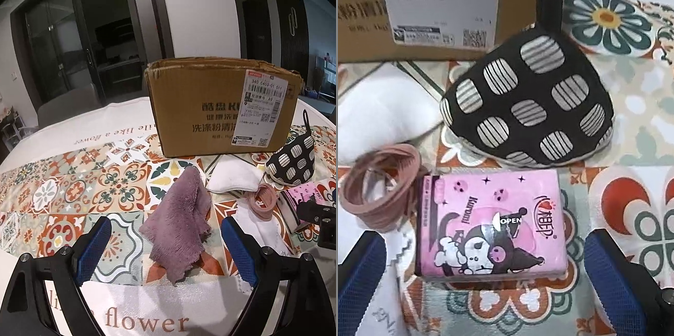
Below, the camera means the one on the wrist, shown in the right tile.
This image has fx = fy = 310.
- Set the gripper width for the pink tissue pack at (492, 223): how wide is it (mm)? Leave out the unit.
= 67
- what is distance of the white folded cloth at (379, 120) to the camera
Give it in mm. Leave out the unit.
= 182
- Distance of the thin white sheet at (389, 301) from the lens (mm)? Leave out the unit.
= 146
